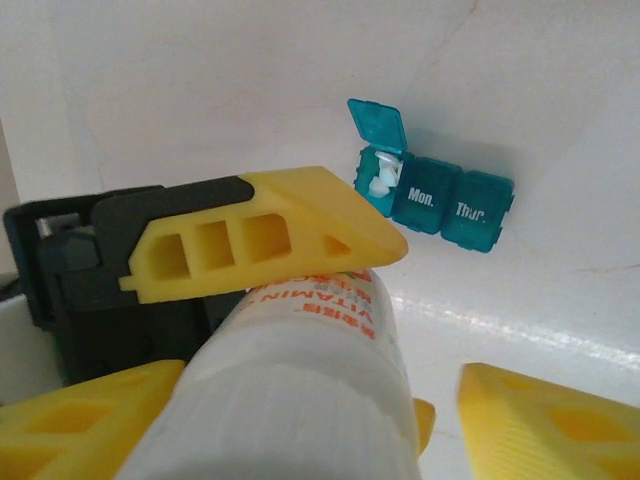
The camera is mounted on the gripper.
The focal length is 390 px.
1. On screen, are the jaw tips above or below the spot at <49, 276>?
Below.
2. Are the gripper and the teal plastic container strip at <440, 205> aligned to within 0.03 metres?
Nope.
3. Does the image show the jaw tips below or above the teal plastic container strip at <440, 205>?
Below.
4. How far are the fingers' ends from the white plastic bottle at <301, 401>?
48 millimetres.
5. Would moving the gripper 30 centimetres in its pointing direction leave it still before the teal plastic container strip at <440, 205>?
Nope.
